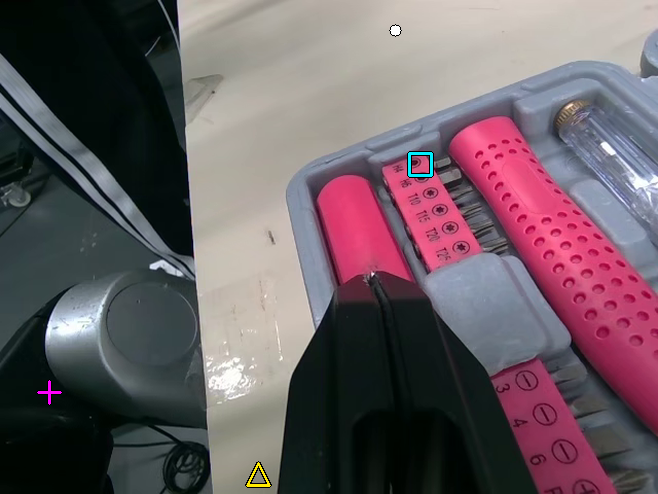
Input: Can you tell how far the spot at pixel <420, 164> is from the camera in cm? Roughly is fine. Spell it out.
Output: fourteen centimetres
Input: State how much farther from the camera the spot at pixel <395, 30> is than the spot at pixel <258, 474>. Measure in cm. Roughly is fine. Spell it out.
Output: eleven centimetres
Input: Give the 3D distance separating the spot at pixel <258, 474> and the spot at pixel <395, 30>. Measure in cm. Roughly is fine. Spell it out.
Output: twenty-two centimetres
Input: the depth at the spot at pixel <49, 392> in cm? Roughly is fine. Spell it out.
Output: twenty-two centimetres
